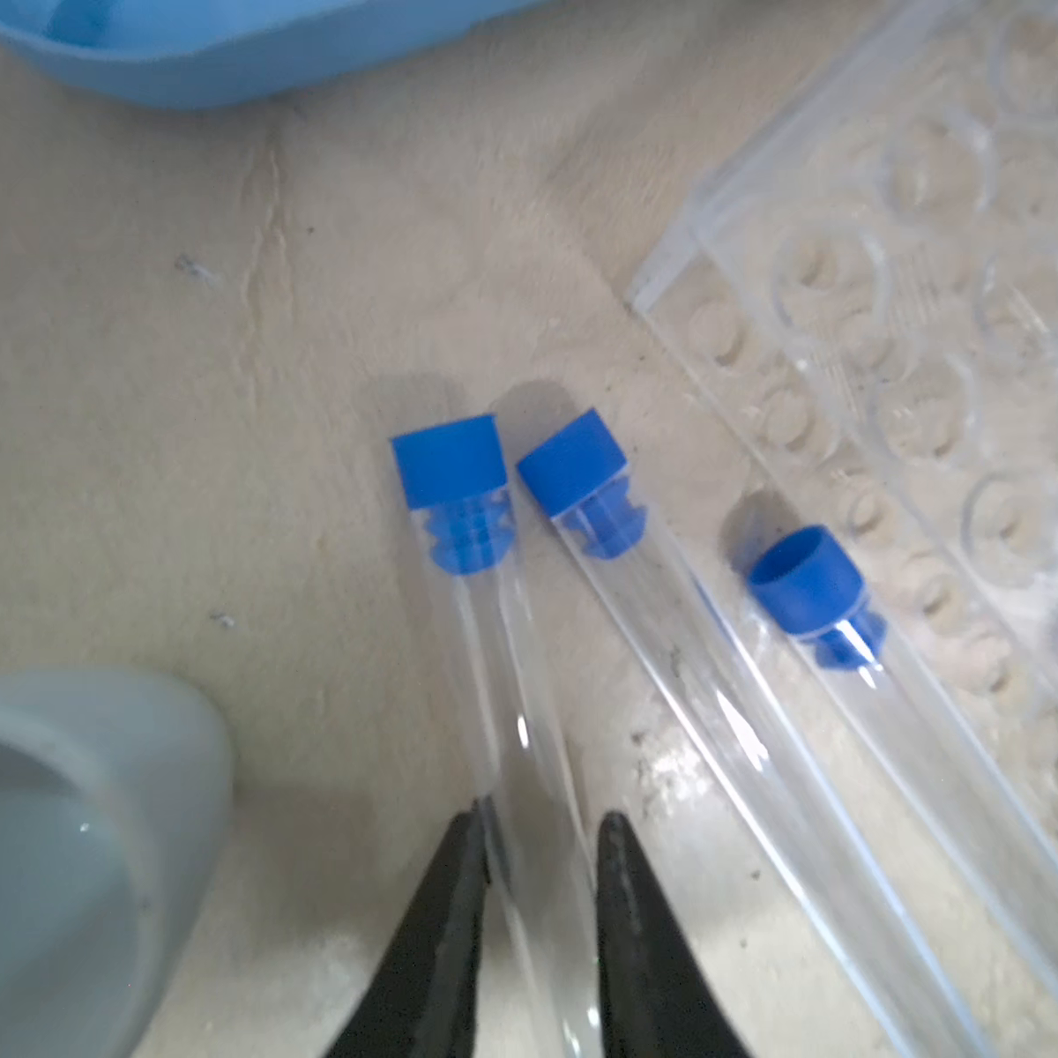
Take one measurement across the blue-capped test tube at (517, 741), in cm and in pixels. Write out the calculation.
Physical size ~ 1.6 cm
Edges: (467, 753), (560, 732)
Apparent size = sqrt((560 - 467)**2 + (753 - 732)**2) = 95 px
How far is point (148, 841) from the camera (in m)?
0.062
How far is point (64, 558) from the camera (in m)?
0.095
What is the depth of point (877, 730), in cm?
10.8
